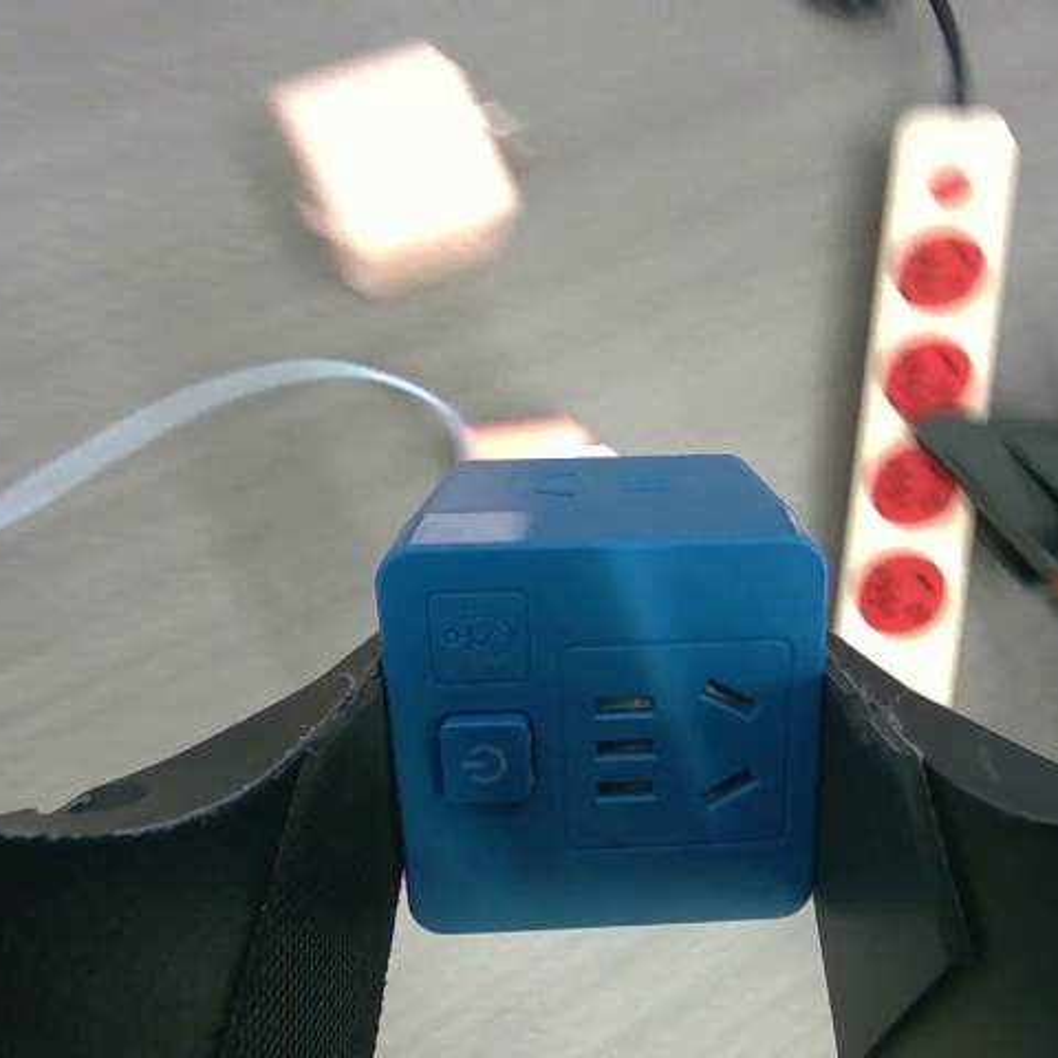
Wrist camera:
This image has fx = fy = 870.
- If the robot clears objects from right to left in the image, which does it pick first, the pink cube at 411,188 or the plug at 602,627?
A) the plug
B) the pink cube
- A)
- Suppose the robot picks up the plug at 602,627, then the pink cube at 411,188. Which way does its hand move between the picks, right or left?
A) right
B) left
- B)
- If a depth map placed the pink cube at 411,188 at the distance where the plug at 602,627 really is, would the mapped distance for the pink cube at 411,188 be too high or too low?
A) too low
B) too high
- A)
- Which direction should the pink cube at 411,188 be pushed, toward the camera or away from the camera, so it ends up the same distance from the lens as the plug at 602,627?
A) toward the camera
B) away from the camera
- A)
